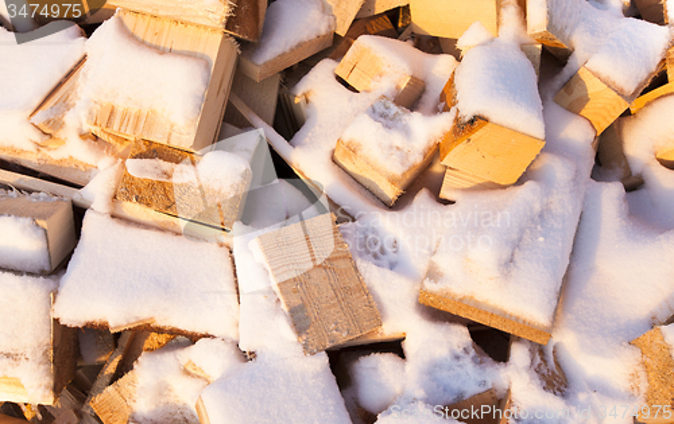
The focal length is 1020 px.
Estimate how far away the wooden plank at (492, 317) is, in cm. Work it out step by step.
Opposite edges: (419, 292), (550, 336)
Physical size ~ 17.8 cm
Size in pixels = sqrt((550 - 419)**2 + (336 - 292)**2) = 138 px
Distance = focal length * physical size / size in pixels = 1020 * 17.8 / 138 = 131.6 cm
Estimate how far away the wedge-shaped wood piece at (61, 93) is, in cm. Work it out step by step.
Opposite edges: (86, 57), (29, 121)
Physical size ~ 12.0 cm
Size in pixels = sqrt((86 - 29)**2 + (121 - 57)**2) = 86 px
Distance = focal length * physical size / size in pixels = 1020 * 12.0 / 86 = 142.3 cm
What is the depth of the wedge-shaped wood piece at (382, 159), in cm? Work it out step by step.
Opposite edges: (417, 113), (357, 181)
Physical size ~ 12.3 cm
Size in pixels = sqrt((417 - 357)**2 + (181 - 113)**2) = 91 px
Distance = focal length * physical size / size in pixels = 1020 * 12.3 / 91 = 137.9 cm
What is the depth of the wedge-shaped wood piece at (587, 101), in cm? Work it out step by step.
Opposite edges: (567, 81), (615, 119)
Physical size ~ 8.4 cm
Size in pixels = sqrt((615 - 567)**2 + (119 - 81)**2) = 61 px
Distance = focal length * physical size / size in pixels = 1020 * 8.4 / 61 = 140.5 cm
